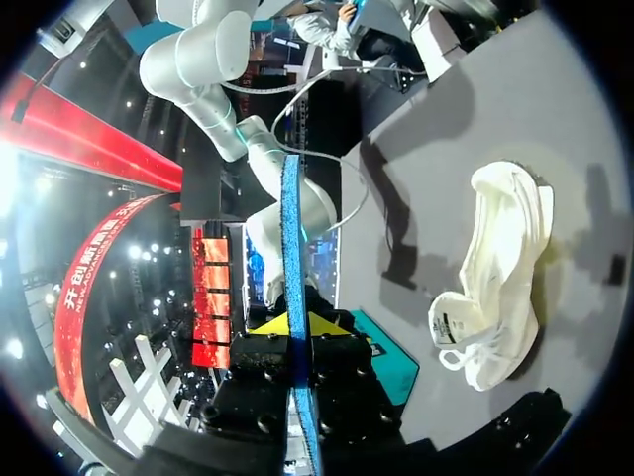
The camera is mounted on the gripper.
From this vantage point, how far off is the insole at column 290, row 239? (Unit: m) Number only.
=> 0.087
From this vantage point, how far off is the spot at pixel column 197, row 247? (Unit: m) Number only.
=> 5.304
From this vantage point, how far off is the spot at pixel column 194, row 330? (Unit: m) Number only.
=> 5.213
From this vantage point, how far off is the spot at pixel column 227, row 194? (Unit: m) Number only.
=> 2.314
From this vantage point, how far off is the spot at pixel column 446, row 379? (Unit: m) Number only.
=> 0.266
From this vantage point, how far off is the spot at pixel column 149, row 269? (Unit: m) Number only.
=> 3.971
